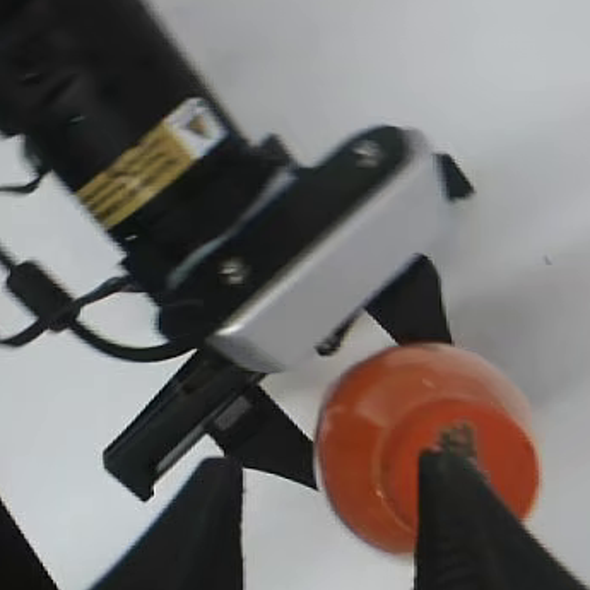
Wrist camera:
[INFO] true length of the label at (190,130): 5.0 centimeters.
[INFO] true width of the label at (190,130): 1.4 centimeters.
